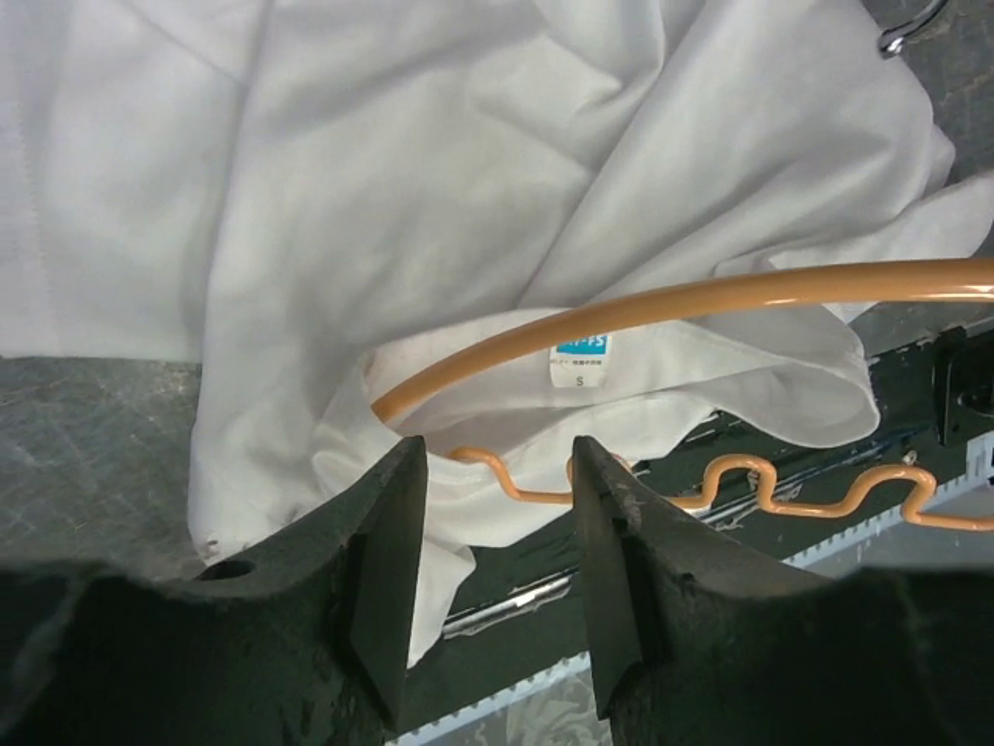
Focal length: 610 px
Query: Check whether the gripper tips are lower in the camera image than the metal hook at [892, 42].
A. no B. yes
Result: B. yes
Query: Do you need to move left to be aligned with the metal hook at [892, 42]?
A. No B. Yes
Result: A. No
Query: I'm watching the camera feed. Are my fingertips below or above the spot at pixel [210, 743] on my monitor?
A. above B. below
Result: A. above
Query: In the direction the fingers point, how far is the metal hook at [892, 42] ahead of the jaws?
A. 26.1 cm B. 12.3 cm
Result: A. 26.1 cm
